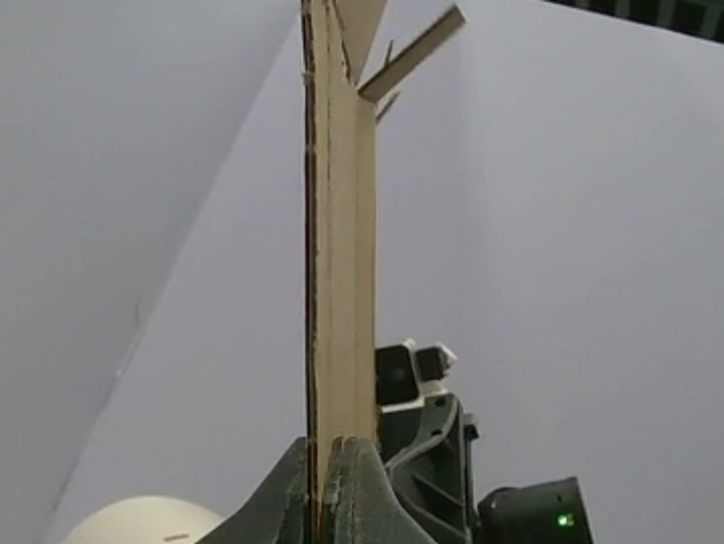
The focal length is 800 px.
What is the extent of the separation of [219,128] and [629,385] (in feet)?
1.949

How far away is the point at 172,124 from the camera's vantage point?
0.957m

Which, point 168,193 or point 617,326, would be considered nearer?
point 617,326

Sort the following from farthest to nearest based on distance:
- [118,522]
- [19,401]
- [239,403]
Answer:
[239,403], [19,401], [118,522]

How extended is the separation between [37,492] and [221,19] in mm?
612

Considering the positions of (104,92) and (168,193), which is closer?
(104,92)

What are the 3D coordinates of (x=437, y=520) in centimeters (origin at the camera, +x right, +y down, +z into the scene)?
(4.2, 13.6, 42.4)

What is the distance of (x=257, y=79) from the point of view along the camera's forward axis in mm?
1076

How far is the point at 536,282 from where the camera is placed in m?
0.879

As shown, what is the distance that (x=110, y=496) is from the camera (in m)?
0.974

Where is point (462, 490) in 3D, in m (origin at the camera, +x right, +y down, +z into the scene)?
(0.059, 0.128, 0.453)

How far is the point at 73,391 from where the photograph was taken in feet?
3.121

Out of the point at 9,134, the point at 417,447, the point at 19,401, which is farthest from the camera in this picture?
the point at 19,401

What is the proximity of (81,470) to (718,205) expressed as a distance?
0.820 m

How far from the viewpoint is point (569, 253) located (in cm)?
87.8

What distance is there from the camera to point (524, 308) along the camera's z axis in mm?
875

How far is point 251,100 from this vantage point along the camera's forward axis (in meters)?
1.076

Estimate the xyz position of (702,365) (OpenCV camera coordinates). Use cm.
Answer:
(35.1, 9.6, 80.6)

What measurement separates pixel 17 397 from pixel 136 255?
0.717 ft

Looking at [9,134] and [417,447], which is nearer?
[417,447]

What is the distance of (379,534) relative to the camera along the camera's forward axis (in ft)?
0.302

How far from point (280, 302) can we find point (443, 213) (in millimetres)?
226

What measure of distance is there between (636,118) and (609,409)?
32.7 cm
